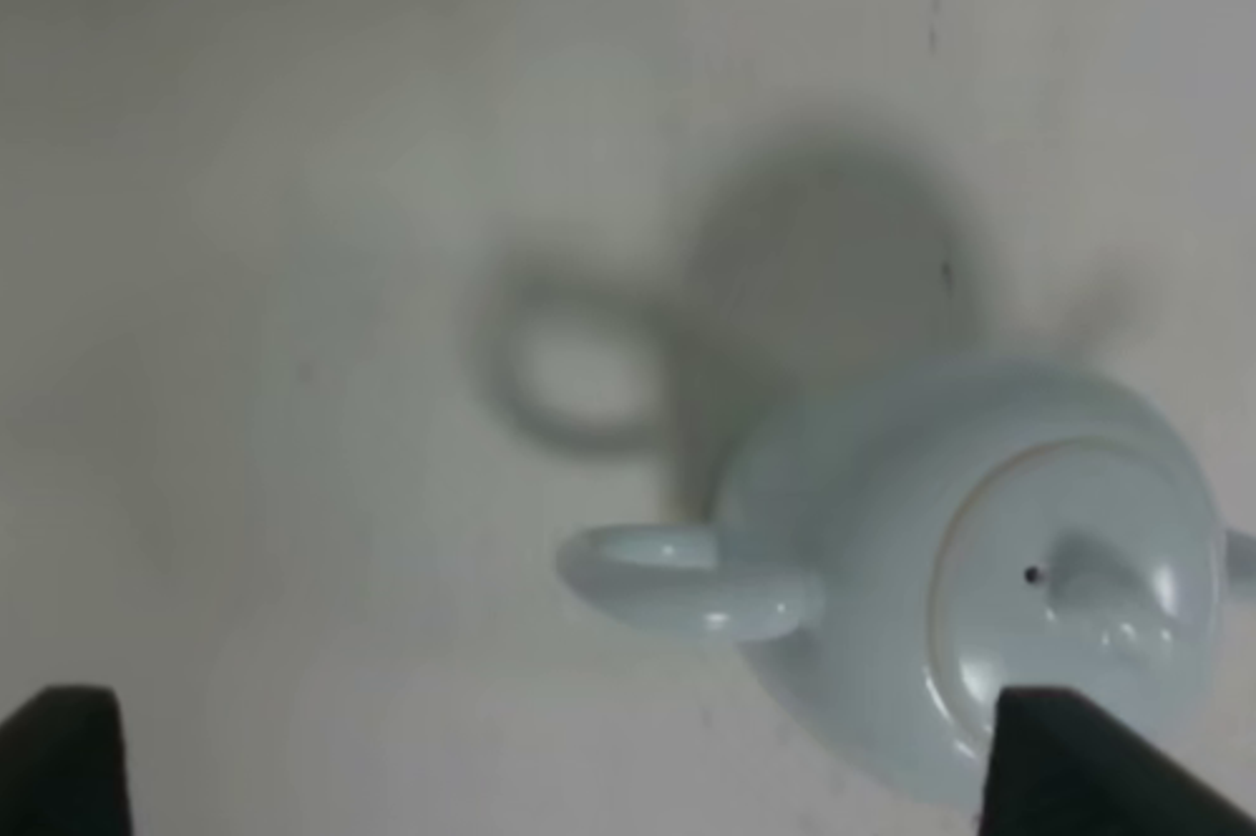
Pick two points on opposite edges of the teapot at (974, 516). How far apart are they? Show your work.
Physical size ≈ 7.1 cm
Edges: (833, 752), (1066, 366)
Apparent size = √((1066 − 833)² + (752 − 366)²) = 451 px
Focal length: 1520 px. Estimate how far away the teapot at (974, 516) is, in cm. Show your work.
Distance = focal length × physical size / apparent size = 1520 × 7.1 / 451 = 23.9 cm
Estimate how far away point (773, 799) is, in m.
0.286
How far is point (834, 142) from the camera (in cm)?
28.2
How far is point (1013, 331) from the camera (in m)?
0.296
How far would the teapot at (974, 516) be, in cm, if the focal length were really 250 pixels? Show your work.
Distance = focal length × physical size / apparent size = 250 × 7.1 / 451 = 3.9 cm
